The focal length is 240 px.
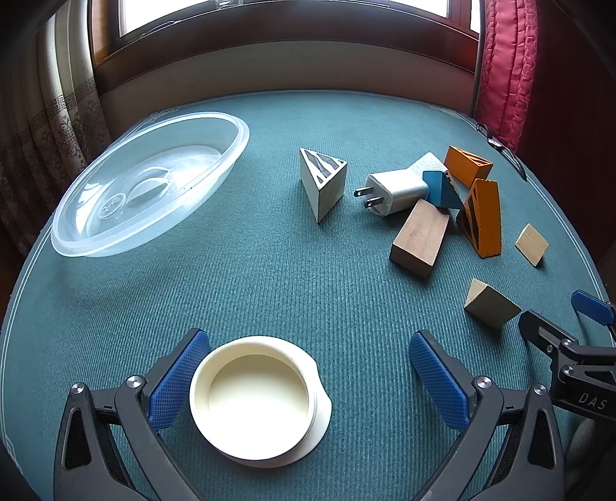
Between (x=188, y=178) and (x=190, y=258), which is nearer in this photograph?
(x=190, y=258)

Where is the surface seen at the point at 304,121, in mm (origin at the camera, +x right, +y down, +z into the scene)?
(-4, -181, 271)

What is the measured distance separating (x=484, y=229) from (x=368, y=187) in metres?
0.09

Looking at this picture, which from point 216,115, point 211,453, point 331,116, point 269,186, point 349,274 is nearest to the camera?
point 211,453

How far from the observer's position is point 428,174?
0.507 feet

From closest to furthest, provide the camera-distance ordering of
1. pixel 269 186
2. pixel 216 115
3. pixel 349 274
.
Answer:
1. pixel 349 274
2. pixel 269 186
3. pixel 216 115

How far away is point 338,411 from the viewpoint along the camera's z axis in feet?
0.29

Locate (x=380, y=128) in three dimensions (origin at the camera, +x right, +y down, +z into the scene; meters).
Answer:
(0.095, -0.173, 0.266)

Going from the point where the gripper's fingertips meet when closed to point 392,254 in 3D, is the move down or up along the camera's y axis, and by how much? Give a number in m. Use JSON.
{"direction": "up", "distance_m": 0.039}

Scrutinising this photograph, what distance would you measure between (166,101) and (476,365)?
727 mm

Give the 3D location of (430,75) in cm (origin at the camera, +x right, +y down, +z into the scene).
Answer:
(29.7, -44.9, 38.1)

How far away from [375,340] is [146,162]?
0.31m

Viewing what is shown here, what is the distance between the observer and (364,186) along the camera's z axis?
0.553ft

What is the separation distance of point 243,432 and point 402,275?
11.8cm

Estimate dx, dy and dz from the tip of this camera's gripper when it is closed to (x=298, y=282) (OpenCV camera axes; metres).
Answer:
(-0.005, -0.023, 0.000)

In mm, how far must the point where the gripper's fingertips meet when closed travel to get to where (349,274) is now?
36

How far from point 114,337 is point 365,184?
0.20m

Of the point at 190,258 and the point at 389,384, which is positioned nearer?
the point at 389,384

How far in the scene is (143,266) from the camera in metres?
0.14

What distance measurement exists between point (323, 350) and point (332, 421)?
0.114 ft

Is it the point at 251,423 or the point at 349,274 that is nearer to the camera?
the point at 251,423

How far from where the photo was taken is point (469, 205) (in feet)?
0.47

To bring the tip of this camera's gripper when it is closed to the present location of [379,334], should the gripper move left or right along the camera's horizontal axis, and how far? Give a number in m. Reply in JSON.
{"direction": "right", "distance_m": 0.036}

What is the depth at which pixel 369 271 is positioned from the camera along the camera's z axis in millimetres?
135

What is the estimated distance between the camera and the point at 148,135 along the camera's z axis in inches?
8.78

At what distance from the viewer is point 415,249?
0.420 feet

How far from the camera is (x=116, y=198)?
18.3 cm
